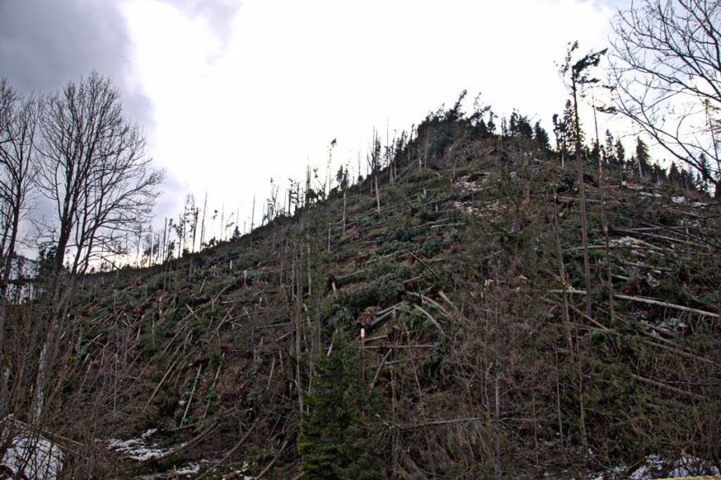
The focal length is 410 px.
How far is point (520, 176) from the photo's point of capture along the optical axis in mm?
12008

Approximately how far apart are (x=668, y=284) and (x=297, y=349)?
449 inches

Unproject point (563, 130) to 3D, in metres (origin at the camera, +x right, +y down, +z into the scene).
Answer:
(12.90, -6.94, 26.16)

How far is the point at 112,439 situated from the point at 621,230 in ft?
66.3

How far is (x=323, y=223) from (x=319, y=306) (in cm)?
339

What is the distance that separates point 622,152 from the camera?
42.7 m

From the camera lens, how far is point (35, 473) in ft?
16.2

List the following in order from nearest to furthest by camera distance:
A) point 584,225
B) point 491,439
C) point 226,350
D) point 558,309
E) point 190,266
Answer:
point 491,439 < point 558,309 < point 584,225 < point 226,350 < point 190,266

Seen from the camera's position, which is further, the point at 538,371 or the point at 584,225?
the point at 584,225

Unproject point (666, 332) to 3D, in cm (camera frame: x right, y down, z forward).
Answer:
(782, 237, 1053)

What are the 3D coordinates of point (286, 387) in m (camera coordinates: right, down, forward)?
(-2.47, 4.92, 13.76)

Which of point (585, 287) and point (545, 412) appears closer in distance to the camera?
point (545, 412)

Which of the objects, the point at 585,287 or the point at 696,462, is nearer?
the point at 696,462

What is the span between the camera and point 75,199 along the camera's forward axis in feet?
34.3

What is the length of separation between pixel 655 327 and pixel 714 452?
506cm

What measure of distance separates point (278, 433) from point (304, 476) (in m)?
4.27

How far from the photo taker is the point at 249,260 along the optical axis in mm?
32906

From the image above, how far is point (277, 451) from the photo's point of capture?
12.0m

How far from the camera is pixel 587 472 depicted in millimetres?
7949

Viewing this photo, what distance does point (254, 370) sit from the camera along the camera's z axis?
15805 millimetres

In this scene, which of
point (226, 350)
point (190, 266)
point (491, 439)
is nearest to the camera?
point (491, 439)

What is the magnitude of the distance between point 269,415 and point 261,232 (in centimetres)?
3449

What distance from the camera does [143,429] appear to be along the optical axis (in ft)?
51.3
